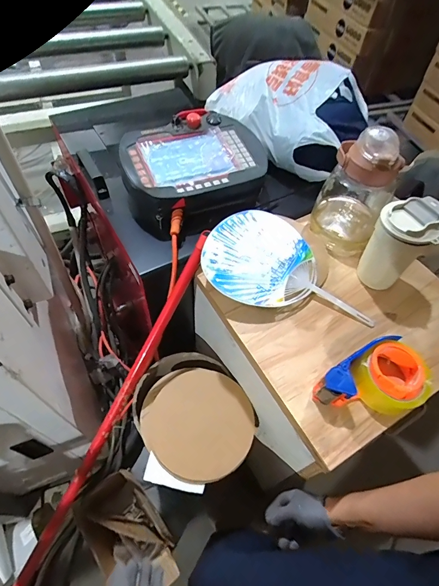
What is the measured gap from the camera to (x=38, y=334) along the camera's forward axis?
0.577 meters

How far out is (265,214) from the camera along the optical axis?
67.8 cm

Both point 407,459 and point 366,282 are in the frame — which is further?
point 407,459

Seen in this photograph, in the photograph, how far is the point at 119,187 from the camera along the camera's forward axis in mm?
730

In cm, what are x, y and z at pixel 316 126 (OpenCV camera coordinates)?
(19.4, -33.2, 68.3)

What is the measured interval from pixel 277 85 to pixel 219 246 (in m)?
0.425

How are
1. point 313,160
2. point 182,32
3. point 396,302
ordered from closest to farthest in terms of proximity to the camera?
1. point 396,302
2. point 313,160
3. point 182,32

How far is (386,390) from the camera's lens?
18.53 inches

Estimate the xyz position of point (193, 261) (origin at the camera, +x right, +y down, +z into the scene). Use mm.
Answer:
(-48, -56, 616)

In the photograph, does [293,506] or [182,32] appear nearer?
[293,506]

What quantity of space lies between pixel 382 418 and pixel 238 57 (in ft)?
2.942

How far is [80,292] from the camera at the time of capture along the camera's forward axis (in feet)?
3.102

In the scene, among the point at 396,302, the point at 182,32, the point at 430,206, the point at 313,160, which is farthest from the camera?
the point at 182,32

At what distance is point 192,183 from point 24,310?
1.184 feet

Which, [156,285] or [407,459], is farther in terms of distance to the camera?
[407,459]

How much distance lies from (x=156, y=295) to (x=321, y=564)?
465 millimetres

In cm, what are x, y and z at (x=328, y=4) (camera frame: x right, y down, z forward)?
(60.2, -158.6, 188.4)

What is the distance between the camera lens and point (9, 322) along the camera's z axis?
46.3 centimetres

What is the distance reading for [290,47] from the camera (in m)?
0.893

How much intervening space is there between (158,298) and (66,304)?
0.407 metres

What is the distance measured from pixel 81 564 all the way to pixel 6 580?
15.9 cm

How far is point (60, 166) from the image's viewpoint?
2.855ft

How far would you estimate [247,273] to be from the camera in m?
0.587
